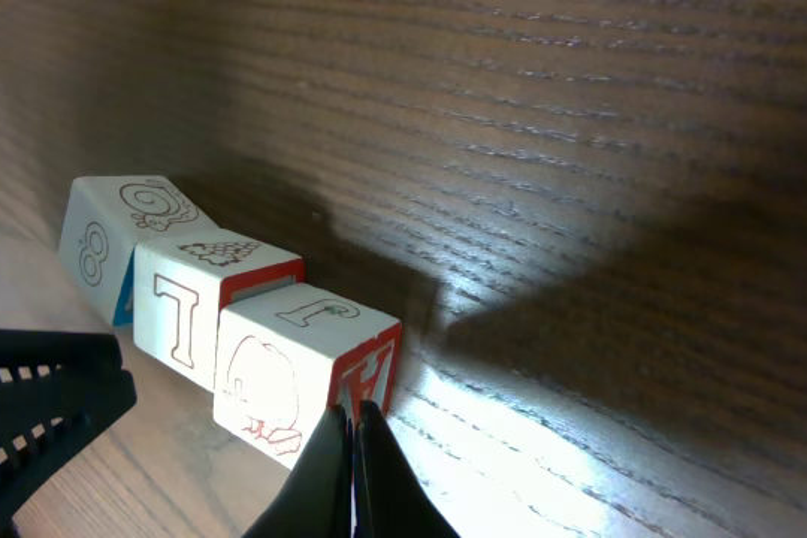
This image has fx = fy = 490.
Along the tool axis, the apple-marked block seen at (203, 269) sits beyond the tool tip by 2.4 centimeters.
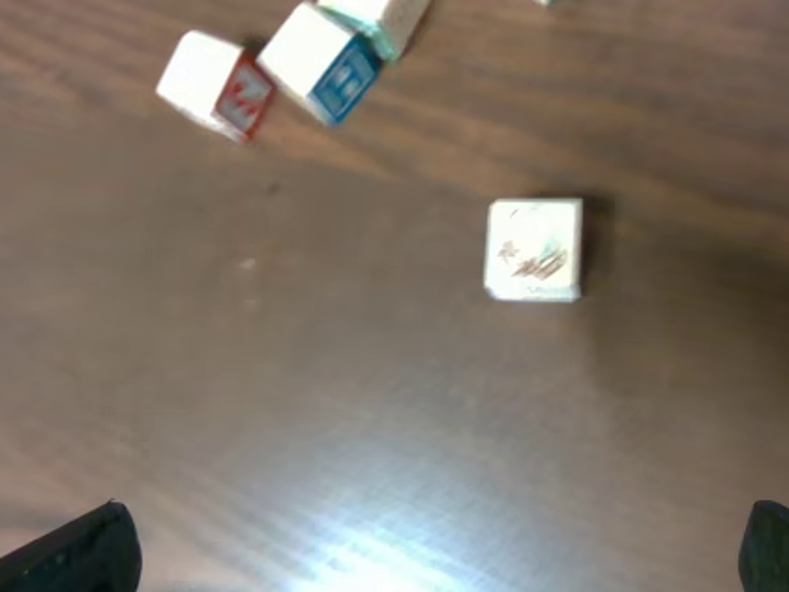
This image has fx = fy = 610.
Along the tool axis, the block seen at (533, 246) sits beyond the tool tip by 12.9 centimeters.
